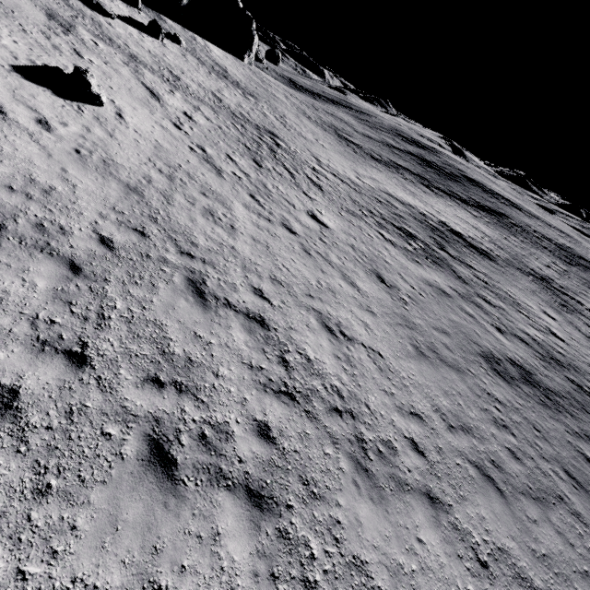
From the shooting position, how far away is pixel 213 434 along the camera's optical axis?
541 cm

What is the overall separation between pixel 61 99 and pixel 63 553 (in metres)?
13.8

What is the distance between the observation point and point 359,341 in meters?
9.63

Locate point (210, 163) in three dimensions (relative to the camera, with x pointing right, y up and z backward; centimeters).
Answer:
(-400, 623, -1398)

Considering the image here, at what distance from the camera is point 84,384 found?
16.1ft

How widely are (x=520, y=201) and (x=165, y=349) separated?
7933 centimetres

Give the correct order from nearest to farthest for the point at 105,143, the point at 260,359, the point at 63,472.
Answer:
1. the point at 63,472
2. the point at 260,359
3. the point at 105,143

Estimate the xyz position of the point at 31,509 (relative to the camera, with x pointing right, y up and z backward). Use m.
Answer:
(-3.28, -2.67, -3.68)

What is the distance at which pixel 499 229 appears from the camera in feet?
121

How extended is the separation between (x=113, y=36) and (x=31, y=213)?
71.0ft

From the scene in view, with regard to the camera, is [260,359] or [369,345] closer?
[260,359]

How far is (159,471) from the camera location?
4.60 metres

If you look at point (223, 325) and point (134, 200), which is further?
point (134, 200)

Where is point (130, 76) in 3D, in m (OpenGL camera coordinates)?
(-9.14, 12.11, -16.39)

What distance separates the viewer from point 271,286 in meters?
9.50

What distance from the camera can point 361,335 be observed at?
9977 millimetres

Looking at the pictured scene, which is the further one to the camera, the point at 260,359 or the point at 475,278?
the point at 475,278

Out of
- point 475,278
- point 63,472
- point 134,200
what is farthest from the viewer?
point 475,278

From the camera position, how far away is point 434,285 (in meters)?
16.6

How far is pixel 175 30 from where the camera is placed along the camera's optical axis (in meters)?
33.8

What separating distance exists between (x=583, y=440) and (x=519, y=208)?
5425 cm

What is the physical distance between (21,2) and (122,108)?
9.22 m

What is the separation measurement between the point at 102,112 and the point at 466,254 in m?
25.4
